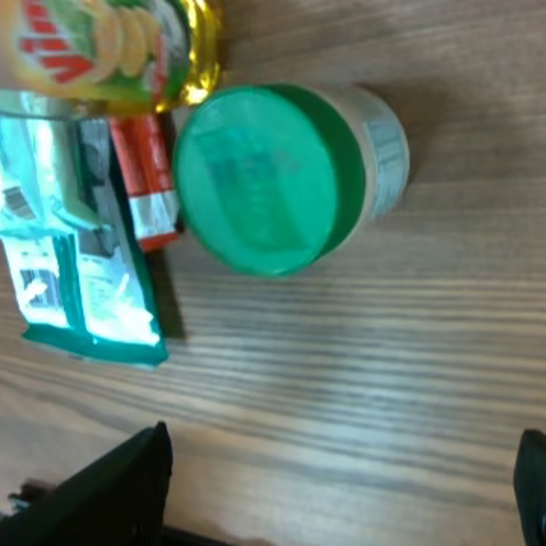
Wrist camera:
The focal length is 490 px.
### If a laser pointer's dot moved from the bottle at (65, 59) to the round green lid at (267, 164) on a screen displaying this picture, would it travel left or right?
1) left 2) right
2)

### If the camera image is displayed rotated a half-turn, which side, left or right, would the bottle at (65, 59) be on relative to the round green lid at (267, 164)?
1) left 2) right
2)

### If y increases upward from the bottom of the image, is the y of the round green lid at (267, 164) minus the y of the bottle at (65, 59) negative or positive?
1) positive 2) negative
2)

